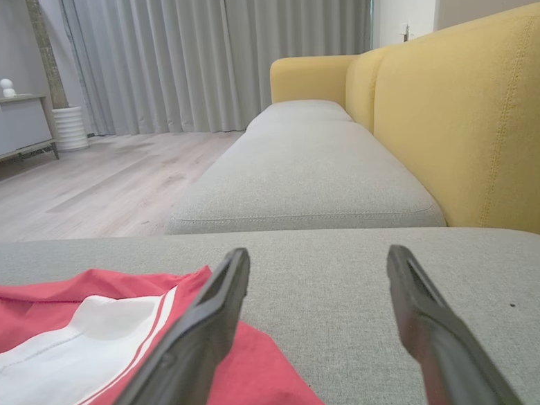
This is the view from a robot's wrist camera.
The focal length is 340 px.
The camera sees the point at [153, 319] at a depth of 0.27 m.
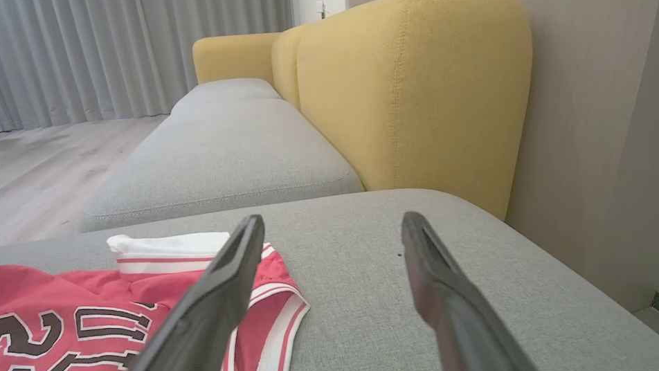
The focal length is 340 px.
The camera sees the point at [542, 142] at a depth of 0.66 m.
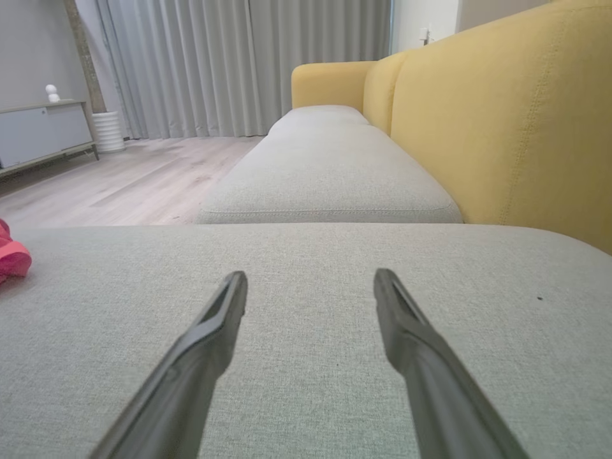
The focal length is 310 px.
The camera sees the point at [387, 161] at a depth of 0.82 m.
